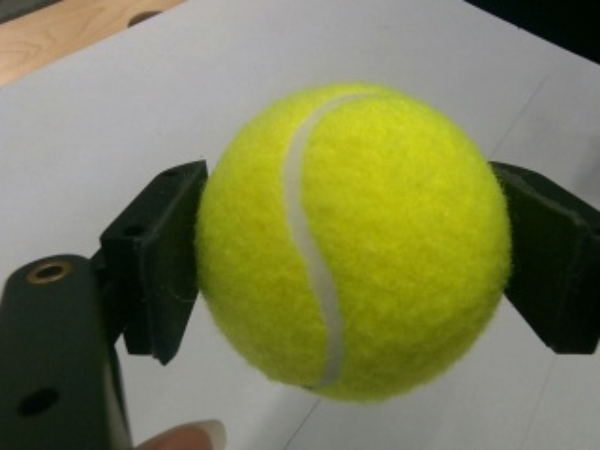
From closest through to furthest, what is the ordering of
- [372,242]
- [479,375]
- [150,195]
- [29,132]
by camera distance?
[372,242] < [150,195] < [479,375] < [29,132]

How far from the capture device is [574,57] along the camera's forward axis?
1.322 feet

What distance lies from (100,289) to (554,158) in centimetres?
34.3

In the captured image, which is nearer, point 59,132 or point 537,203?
point 537,203

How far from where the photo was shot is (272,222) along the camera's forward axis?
0.07 meters

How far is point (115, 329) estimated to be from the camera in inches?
3.11

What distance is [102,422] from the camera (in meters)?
0.05

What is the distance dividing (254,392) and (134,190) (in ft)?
0.46

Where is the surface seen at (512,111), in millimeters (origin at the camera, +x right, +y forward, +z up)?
(183, 341, 98)

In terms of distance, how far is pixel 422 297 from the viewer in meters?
0.07

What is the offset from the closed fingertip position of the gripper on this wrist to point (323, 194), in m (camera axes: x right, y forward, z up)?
(-0.006, -0.035, 0.001)

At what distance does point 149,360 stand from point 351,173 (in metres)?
0.17

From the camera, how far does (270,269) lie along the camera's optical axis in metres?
0.08

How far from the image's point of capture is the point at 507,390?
21.0 centimetres

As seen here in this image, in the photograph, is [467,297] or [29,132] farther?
[29,132]

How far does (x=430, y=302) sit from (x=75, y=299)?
6.1cm

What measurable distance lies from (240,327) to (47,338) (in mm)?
34

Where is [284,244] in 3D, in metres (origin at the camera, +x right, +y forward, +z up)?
(-0.003, 0.074, -0.004)

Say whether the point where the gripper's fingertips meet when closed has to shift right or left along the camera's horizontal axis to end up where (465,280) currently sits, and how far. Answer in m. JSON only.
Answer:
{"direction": "right", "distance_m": 0.021}

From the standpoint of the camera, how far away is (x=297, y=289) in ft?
0.24

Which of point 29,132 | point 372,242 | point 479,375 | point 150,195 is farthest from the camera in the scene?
point 29,132

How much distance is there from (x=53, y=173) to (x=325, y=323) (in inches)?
9.57

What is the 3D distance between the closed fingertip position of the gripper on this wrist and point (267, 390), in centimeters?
12.7

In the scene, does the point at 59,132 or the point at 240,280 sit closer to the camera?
the point at 240,280

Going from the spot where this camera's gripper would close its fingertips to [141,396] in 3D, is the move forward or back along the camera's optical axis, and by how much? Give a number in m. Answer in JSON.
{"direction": "forward", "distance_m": 0.084}

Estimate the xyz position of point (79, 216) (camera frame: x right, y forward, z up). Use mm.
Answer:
(-127, 240, 5)

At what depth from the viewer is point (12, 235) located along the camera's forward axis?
230 mm
